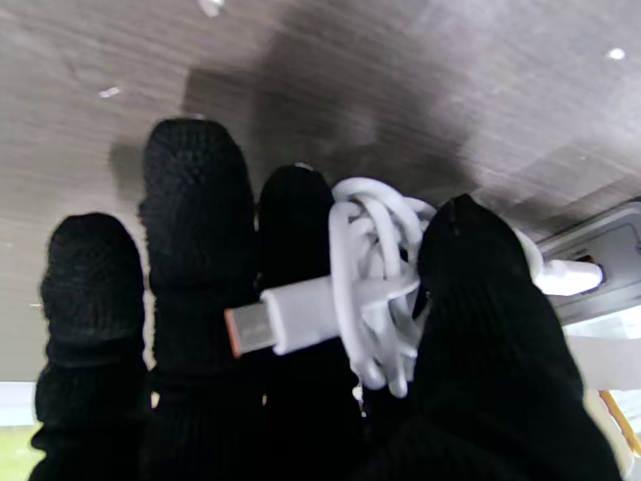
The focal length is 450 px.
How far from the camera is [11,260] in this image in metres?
0.12

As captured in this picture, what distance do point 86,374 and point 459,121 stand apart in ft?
0.30

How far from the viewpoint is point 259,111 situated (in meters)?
0.08

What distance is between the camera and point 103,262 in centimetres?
8.5

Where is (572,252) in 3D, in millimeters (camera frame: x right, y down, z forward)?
(74, 4, 140)

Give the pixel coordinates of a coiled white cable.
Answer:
(376, 281)

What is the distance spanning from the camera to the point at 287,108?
8.0 centimetres

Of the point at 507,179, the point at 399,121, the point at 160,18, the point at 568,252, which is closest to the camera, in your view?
the point at 160,18

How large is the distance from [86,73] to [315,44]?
36 millimetres

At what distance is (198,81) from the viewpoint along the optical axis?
0.07m

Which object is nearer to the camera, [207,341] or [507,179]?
[207,341]

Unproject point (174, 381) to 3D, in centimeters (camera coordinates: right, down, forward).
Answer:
(-2.7, 2.6, 8.0)

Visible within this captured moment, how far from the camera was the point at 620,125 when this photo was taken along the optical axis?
0.10 m

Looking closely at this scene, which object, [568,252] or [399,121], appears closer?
[399,121]

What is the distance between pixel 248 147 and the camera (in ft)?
0.29

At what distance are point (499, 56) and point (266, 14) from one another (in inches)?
1.52

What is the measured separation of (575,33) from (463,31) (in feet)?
0.06

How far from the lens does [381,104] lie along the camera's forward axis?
0.08 meters
